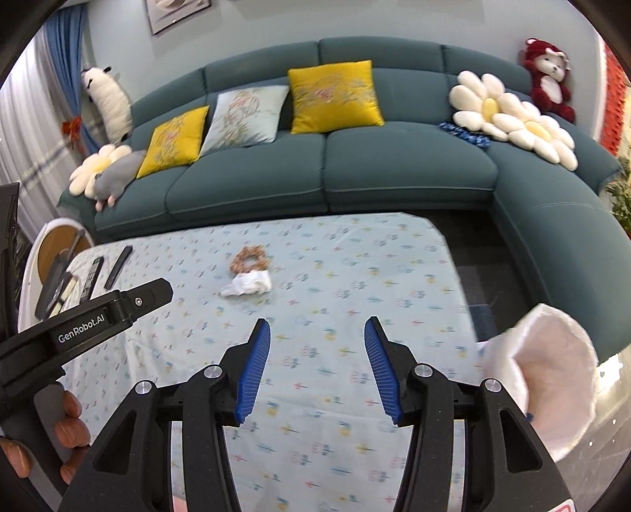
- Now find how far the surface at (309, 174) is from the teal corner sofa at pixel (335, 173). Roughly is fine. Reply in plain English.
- The estimated distance from the surface at (309, 174) to the teal corner sofa at pixel (335, 173) is 0.10 meters.
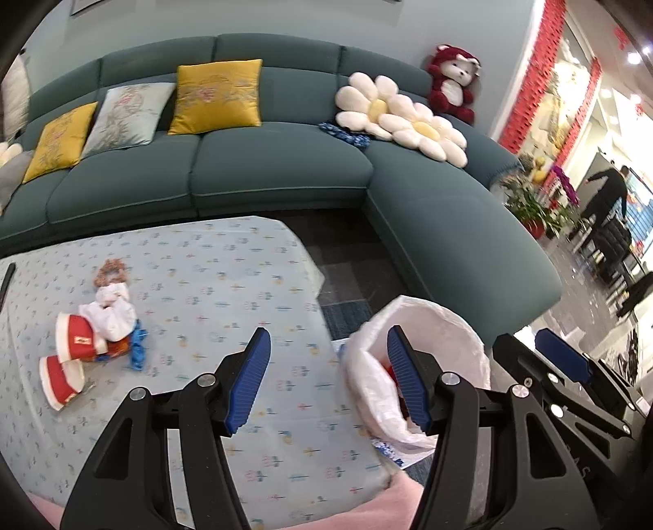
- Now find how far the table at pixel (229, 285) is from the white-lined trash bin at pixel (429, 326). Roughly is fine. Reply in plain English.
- The estimated distance from the table at pixel (229, 285) to the white-lined trash bin at pixel (429, 326) is 0.37 meters.
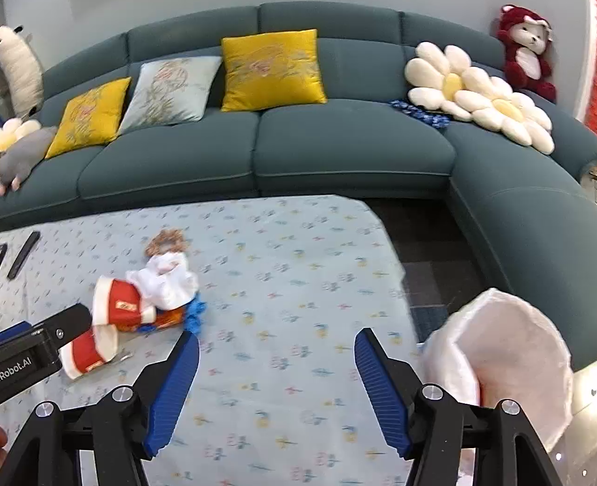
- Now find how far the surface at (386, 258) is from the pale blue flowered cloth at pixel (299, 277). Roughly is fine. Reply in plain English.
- The estimated distance from the surface at (386, 258) to the pale blue flowered cloth at pixel (299, 277) is 0.14 meters.
